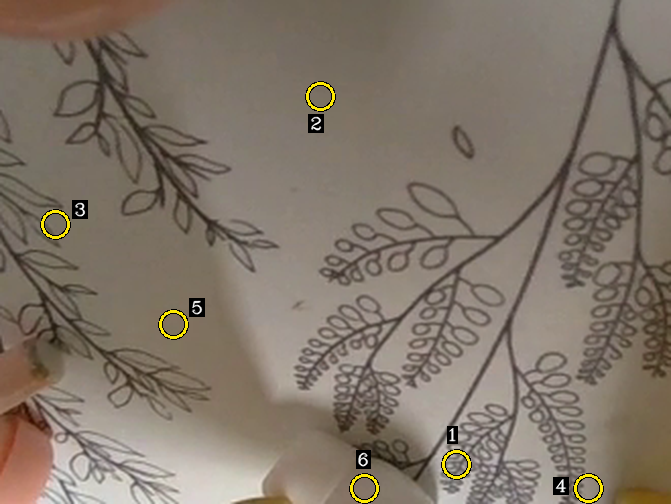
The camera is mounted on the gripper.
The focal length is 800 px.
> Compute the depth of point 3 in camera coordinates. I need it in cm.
The camera is 8.4 cm from point 3.
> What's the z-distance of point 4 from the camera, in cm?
About 8.9 cm from the camera.
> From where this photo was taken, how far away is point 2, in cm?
Close to 6.4 cm.
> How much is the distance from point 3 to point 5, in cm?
approx 1.6 cm
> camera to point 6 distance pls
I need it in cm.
It's about 9.1 cm away.
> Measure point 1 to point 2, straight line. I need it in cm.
4.9 cm
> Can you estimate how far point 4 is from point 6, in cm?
That's roughly 2.6 cm.
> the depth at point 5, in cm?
About 9.0 cm.
